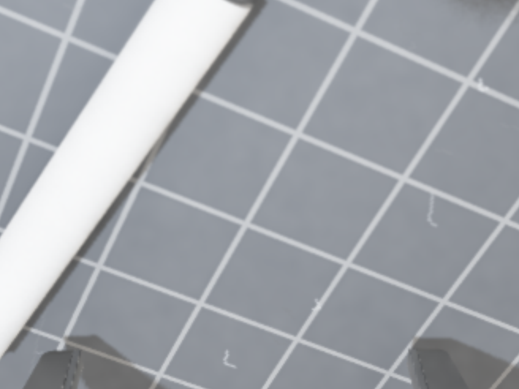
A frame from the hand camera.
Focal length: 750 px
Quick sanity check: is the marker at (x=111, y=136) closer than 1 in to the end effector tips?
A) Yes
B) No
B) No
To point the jaws dead-on at the spot at (x=5, y=127), how much should they move horizontally and vertically in the end effector's frame?
A) 1.7 in to the left, then 1.9 in down
B) 1.7 in to the left, then 1.9 in up
C) 1.7 in to the right, then 1.9 in down
D) 1.7 in to the right, then 1.9 in up
B) 1.7 in to the left, then 1.9 in up
What's the along-axis gap between the gripper tips and the spot at (x=5, y=127)?
0.2 in
